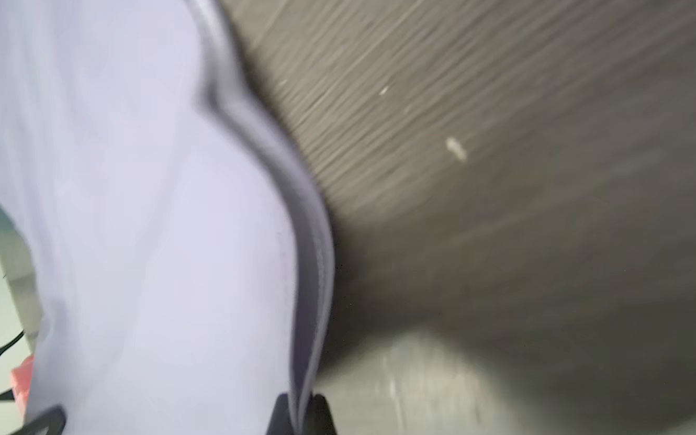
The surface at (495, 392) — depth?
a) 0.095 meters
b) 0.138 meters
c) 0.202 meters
a
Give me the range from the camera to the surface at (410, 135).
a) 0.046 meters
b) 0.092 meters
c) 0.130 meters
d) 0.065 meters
b
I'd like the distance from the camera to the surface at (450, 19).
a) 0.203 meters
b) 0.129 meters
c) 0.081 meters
c
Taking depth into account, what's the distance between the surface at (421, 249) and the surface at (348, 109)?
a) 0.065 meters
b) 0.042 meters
b
